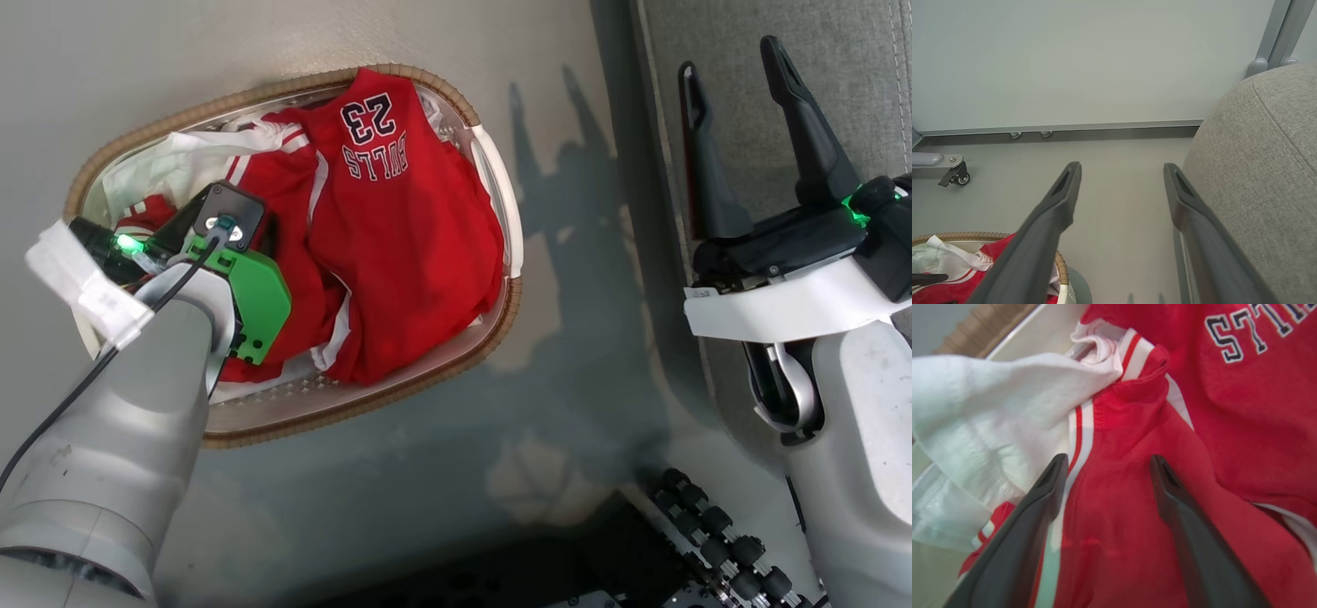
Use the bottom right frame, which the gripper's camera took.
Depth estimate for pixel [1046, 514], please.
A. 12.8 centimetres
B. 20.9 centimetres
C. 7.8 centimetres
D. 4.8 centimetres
C.

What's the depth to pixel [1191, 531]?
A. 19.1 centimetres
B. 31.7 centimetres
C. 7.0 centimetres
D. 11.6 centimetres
C.

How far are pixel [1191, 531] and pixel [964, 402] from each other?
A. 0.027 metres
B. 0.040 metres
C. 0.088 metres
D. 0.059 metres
C.

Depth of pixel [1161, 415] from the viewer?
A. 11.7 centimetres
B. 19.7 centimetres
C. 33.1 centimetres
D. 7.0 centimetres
A.

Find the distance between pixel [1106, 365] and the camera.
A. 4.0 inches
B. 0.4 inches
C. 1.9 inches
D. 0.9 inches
A.

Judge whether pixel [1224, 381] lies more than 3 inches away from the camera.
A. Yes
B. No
A.

